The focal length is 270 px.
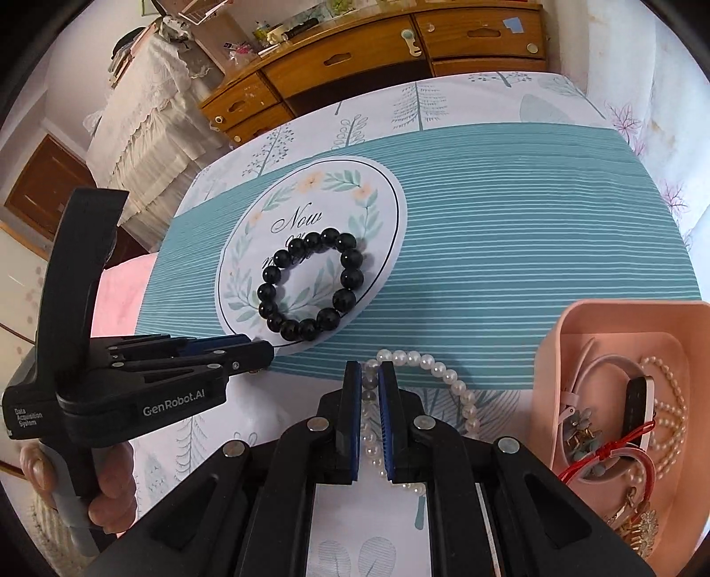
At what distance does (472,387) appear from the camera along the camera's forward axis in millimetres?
133

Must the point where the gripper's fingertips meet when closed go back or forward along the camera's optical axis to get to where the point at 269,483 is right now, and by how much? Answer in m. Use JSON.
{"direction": "back", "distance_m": 0.078}

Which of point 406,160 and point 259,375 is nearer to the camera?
point 259,375

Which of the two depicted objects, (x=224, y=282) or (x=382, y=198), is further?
(x=224, y=282)

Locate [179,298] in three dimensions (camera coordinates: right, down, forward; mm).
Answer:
(-233, -7, 281)

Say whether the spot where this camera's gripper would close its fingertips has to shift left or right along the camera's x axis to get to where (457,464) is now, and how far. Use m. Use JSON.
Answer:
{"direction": "right", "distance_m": 0.022}

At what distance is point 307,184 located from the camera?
25.0 centimetres

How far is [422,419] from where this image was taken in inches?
3.10

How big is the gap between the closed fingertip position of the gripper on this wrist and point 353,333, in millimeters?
48

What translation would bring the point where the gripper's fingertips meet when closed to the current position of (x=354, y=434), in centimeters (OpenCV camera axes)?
(-0.5, 0.2, -5.5)

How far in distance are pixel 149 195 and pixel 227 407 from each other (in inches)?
62.20

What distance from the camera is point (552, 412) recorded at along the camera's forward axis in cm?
7.8

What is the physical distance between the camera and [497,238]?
157 mm

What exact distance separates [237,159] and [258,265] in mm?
264

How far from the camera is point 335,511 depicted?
132 mm

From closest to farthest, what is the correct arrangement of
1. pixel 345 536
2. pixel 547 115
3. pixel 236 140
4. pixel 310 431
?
pixel 310 431
pixel 345 536
pixel 547 115
pixel 236 140

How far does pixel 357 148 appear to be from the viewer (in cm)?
24.5

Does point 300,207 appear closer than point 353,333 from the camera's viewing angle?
No

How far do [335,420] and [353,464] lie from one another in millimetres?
19

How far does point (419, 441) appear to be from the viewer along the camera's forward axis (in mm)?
72

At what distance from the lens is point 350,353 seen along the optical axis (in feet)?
0.551

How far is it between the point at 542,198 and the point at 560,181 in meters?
0.028

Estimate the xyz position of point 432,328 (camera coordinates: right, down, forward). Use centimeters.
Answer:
(3.8, 1.4, 15.4)

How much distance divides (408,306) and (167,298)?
32.1 centimetres

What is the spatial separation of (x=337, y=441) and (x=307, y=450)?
0.035 ft

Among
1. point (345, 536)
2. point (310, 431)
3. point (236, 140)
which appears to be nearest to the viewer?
point (310, 431)

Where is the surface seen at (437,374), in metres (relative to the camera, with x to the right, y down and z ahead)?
(0.037, 0.037, 0.136)
